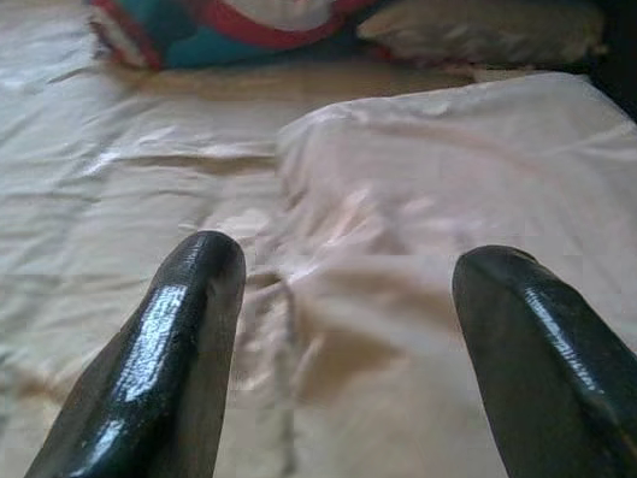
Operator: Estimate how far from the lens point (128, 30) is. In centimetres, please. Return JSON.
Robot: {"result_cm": 76.1}
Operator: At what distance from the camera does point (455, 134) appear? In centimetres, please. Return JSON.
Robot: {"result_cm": 50.5}
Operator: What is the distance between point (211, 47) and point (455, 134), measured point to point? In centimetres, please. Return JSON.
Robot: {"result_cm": 47.7}
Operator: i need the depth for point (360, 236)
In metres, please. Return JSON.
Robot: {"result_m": 0.375}
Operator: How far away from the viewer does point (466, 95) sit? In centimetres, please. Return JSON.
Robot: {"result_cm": 56.2}
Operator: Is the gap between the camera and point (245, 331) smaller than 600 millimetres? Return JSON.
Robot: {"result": true}
